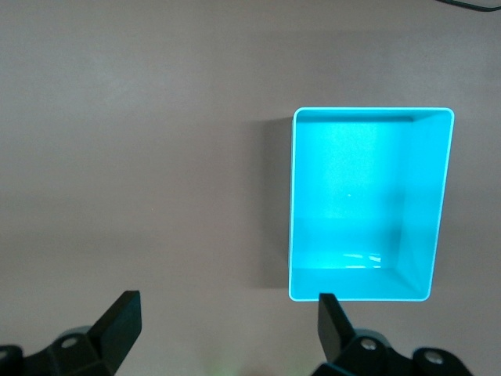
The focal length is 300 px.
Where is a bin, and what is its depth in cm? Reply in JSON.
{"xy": [369, 204], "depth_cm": 57.8}
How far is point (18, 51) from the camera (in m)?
0.535
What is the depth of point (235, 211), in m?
0.585
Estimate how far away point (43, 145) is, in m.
0.567
